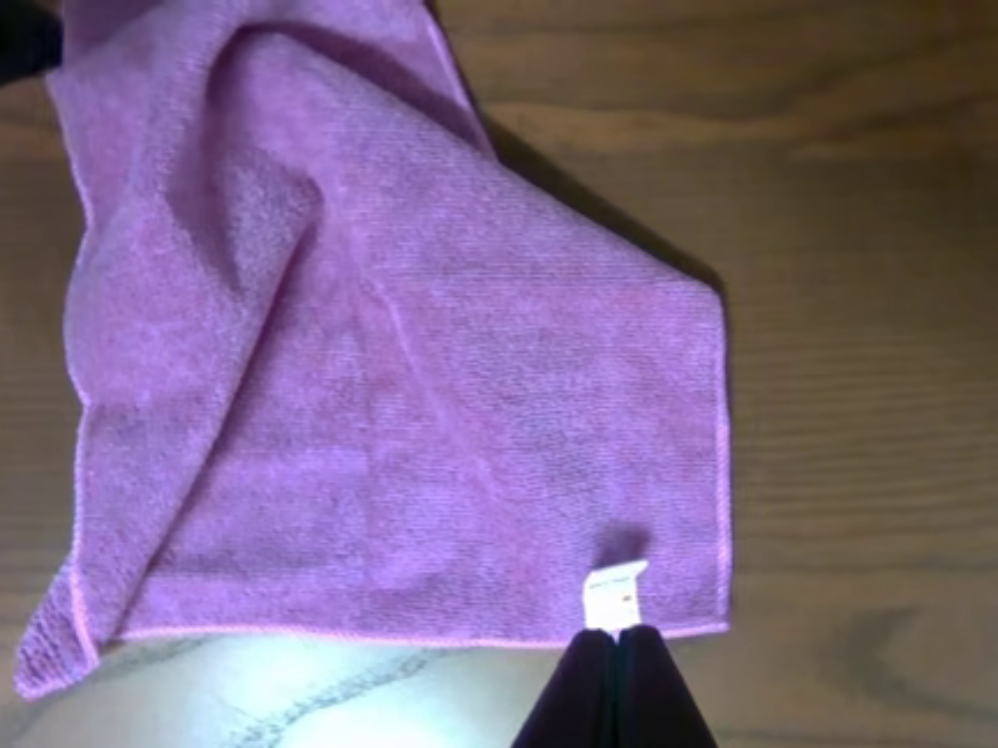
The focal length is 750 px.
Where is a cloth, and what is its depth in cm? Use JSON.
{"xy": [396, 368], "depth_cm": 27.5}
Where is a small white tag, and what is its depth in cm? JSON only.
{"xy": [611, 589], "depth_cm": 28.1}
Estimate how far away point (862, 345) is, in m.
0.295
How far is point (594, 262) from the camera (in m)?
0.262
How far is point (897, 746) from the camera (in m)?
0.303
